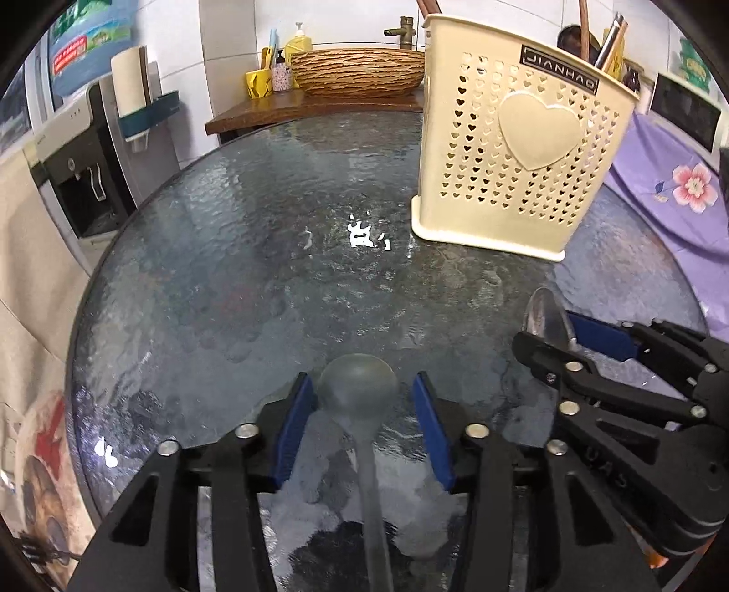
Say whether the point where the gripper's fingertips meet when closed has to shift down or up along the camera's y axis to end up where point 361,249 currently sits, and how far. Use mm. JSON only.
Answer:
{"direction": "up", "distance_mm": 74}

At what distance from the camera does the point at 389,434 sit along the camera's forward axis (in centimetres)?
11.6

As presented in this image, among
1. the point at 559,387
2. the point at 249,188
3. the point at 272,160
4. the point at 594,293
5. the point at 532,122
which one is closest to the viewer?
the point at 559,387

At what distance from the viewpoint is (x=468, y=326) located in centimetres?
15.3

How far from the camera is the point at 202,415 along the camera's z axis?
11.7 centimetres

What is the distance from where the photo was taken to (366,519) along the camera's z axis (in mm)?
92

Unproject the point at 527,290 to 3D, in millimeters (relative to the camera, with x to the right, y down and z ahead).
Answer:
(113, -11, 171)

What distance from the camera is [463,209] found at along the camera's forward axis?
0.174m

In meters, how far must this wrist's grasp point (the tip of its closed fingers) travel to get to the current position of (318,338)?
0.035

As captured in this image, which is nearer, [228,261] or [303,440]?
[303,440]

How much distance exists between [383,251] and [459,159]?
0.266 feet

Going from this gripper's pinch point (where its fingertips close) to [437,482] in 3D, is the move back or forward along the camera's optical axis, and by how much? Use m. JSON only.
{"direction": "back", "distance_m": 0.029}

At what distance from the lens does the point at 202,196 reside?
252 mm

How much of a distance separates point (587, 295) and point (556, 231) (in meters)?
0.057

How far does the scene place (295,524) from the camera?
8.9cm

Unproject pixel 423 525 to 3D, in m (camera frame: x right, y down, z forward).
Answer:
(0.025, 0.093, 0.089)

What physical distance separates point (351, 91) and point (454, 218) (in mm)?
594

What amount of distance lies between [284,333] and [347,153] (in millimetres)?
261

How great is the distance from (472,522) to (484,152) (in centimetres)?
17.4

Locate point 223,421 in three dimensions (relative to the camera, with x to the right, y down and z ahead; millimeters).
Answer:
(-69, 57, 117)

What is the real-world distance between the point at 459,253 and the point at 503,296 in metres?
0.045

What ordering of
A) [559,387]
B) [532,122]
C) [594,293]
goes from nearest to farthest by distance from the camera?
[559,387]
[532,122]
[594,293]

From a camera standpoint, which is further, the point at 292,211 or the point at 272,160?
the point at 272,160

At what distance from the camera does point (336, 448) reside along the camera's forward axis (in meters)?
0.112

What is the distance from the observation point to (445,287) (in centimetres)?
17.1

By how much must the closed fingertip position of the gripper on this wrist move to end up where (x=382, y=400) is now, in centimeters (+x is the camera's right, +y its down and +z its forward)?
(0.9, 0.9, -0.4)

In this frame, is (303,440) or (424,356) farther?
(424,356)
